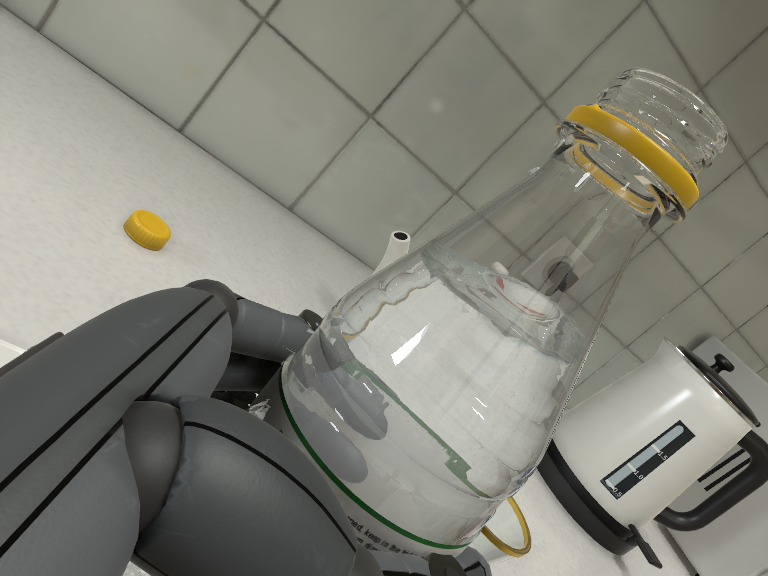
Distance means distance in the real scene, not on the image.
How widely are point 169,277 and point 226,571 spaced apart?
0.350 meters

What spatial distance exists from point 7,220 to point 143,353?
300 millimetres

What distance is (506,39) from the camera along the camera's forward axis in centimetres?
62.5

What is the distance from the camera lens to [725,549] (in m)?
0.782

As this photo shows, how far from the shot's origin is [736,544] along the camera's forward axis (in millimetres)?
775

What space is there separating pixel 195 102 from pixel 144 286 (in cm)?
30.7

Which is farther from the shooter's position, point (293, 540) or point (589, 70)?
point (589, 70)

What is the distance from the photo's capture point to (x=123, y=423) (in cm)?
7.4

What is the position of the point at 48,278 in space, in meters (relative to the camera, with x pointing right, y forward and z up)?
(-0.188, 0.308, 0.005)

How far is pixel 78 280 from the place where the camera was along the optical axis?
325 mm

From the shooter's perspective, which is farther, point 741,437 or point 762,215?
point 762,215

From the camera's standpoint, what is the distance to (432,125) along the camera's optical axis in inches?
26.11

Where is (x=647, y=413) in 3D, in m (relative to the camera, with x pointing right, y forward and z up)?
(0.296, 0.618, -0.141)

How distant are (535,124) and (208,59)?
0.392 meters

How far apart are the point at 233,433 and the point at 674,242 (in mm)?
899

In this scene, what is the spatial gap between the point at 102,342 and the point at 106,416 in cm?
1.6

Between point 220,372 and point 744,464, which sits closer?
point 220,372

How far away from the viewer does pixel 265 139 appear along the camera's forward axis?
2.074 feet

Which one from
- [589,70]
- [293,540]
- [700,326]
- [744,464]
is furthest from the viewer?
[700,326]

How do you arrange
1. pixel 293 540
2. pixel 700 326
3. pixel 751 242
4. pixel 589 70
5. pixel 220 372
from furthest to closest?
pixel 700 326 > pixel 751 242 > pixel 589 70 > pixel 220 372 > pixel 293 540

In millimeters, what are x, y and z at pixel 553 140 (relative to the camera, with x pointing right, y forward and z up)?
(217, 707, 189)

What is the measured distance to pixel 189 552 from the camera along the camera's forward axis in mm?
72

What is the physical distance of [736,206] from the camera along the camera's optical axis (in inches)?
32.60
